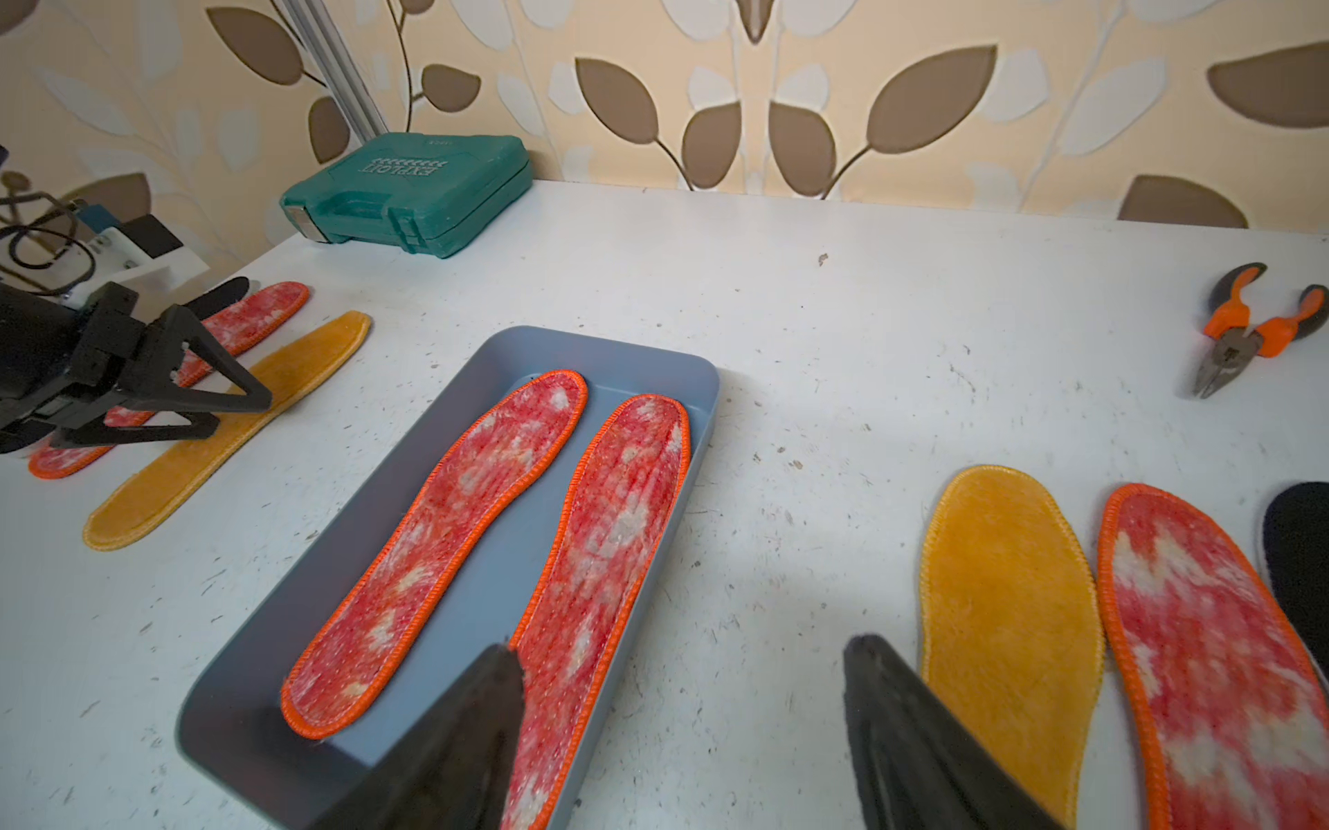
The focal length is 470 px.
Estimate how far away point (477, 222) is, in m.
0.551
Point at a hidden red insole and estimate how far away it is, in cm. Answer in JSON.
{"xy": [509, 445], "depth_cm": 32.6}
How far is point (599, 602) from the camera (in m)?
0.249
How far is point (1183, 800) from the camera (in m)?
0.177
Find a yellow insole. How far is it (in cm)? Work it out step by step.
Pixel: (1013, 632)
Edges: (923, 648), (1103, 645)
Apparent size = sqrt((1103 - 923)**2 + (648 - 645)**2) = 180 px
Physical size ~ 8.0 cm
Distance = focal length * physical size / apparent size = 470 * 8.0 / 180 = 20.9 cm
